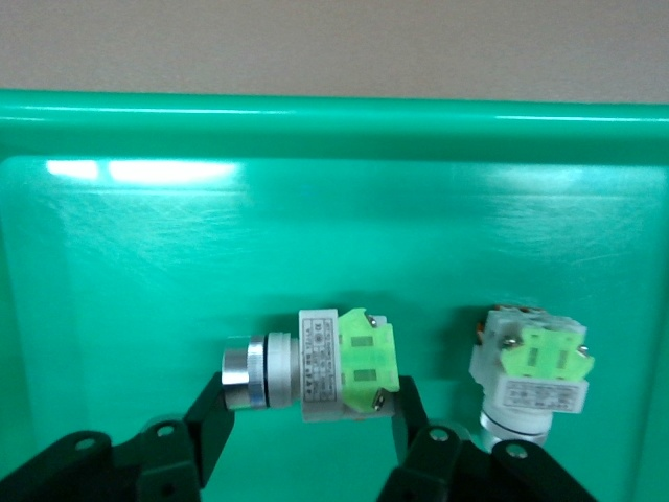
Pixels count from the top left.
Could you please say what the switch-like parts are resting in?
They are resting in a shiny green tray with a raised rim.
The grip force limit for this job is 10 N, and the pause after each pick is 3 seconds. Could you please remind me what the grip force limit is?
It is 10 N.
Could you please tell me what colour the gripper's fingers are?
They are black.
Of the spot located at (336, 364) and the green tray located at (156, 272), which lies nearer to the camera? Tell me briefly.
The spot located at (336, 364) is closer to the camera.
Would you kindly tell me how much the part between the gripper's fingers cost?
I'm sorry, but I can't tell its price from a photo.
